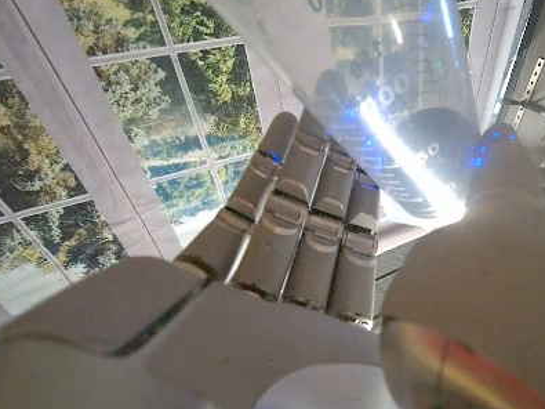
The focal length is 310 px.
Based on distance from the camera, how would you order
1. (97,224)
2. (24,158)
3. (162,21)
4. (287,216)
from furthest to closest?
(97,224) > (24,158) > (162,21) > (287,216)

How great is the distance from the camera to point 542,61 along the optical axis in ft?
4.828

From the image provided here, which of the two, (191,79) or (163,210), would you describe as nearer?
(191,79)

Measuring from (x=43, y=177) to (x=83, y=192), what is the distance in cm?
5.5

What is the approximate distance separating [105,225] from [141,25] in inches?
13.73

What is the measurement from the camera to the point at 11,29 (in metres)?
0.518

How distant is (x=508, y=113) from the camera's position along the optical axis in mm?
1740

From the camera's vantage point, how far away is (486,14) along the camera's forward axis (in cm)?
64.9

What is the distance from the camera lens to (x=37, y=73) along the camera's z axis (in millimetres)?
549

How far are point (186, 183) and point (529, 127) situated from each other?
1.991 m

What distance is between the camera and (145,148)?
2.086 feet

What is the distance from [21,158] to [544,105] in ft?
7.129

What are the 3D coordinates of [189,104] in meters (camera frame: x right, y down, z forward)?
(-0.137, -0.161, 0.612)

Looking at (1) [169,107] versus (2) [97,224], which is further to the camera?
(2) [97,224]

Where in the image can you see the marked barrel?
(381,67)

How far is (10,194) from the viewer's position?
24.71 inches

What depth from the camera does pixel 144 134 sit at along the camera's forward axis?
623 mm

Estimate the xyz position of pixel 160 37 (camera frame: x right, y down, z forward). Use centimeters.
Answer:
(-16.3, -23.7, 55.5)
